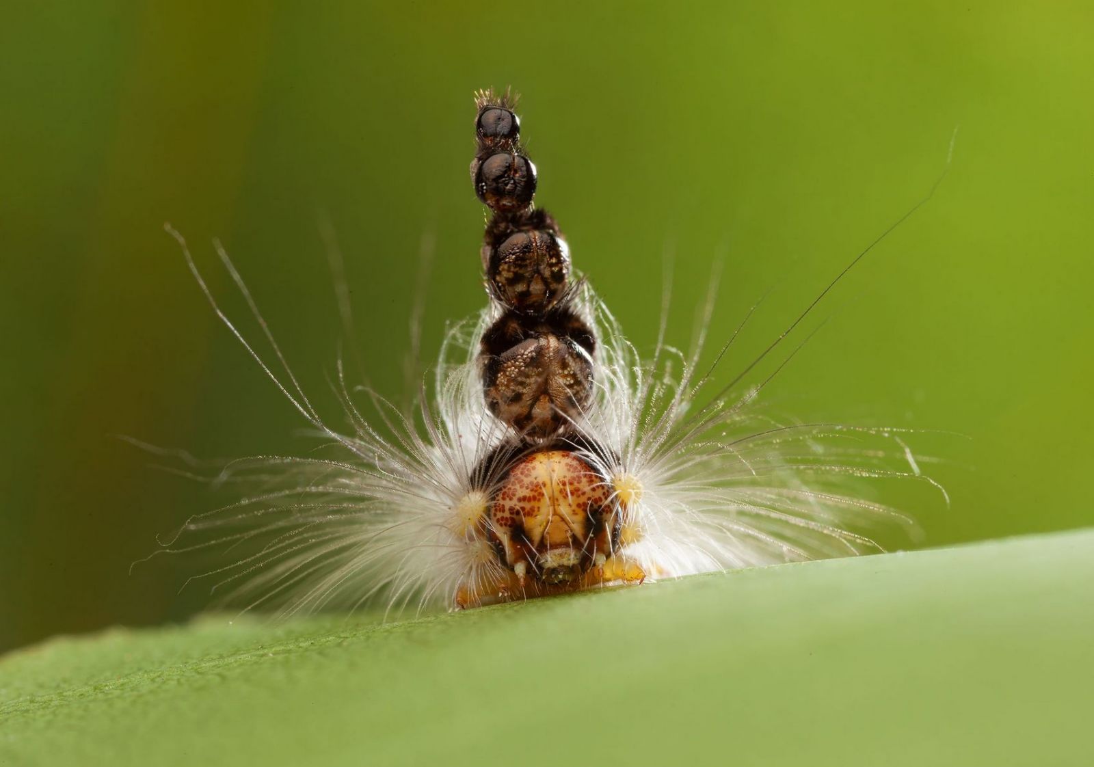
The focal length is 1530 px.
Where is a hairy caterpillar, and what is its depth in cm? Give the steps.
Position in the image: (539, 452)
Edges: (221, 479), (894, 430)
Size in pixels = √((894 − 221)² + (479 − 430)²) = 675 px
True size ≈ 1.4 cm
Distance from the camera = focal length × true size / size in pixels = 1530 × 1.4 / 675 = 3.2 cm
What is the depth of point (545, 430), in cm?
3.1
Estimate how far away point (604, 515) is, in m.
0.03
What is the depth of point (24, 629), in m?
0.04
